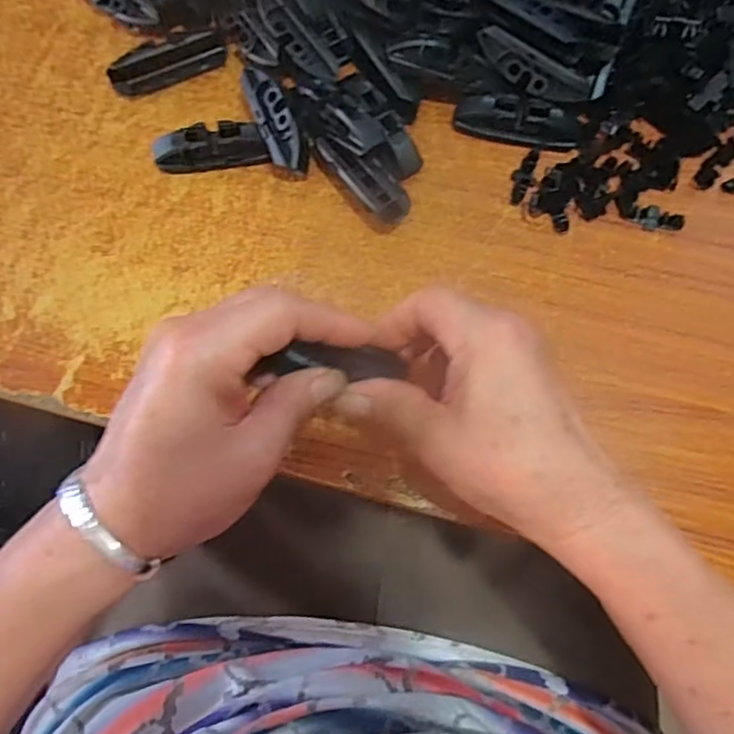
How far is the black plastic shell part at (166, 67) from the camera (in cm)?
37.2
